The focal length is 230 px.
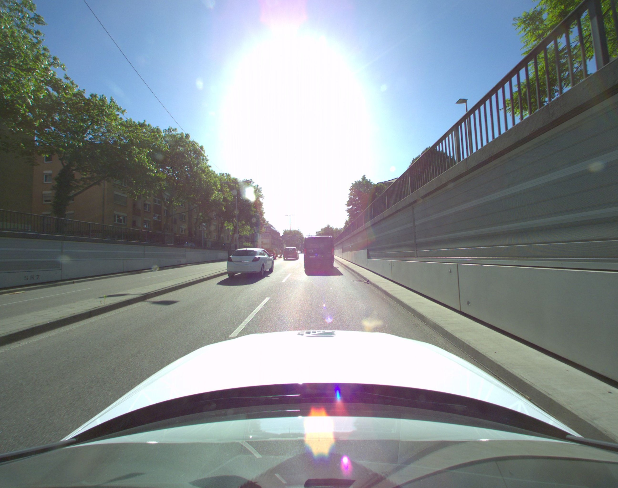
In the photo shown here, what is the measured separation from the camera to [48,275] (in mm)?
12097

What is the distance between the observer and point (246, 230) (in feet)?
221

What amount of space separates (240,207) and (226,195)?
9.92 metres

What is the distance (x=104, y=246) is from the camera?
1537cm

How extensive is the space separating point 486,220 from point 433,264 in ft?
6.14

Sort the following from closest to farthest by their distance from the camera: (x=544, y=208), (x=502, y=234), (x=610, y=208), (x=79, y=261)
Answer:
(x=610, y=208)
(x=544, y=208)
(x=502, y=234)
(x=79, y=261)

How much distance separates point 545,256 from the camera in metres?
2.81

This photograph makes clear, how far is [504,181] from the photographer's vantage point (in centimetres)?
335

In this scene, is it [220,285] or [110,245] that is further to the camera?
[110,245]

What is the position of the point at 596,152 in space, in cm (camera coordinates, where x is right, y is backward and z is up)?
(276, -225, 86)

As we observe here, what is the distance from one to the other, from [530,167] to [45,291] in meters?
16.6

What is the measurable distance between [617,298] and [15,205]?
3617 cm

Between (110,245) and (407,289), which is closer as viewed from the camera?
(407,289)

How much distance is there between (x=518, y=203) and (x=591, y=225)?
0.90m

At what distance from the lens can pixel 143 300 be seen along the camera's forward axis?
6.51 meters

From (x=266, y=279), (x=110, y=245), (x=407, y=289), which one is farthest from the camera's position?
(x=110, y=245)

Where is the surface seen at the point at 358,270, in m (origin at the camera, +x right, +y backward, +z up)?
(2.48, -12.56, -1.49)

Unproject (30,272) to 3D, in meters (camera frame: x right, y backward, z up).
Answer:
(-13.95, -11.39, -1.44)

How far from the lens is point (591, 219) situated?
7.61 feet

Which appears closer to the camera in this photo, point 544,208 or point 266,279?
point 544,208

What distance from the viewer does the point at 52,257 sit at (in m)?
12.3

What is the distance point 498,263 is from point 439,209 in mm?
1848

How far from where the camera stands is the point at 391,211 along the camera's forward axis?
8020 millimetres
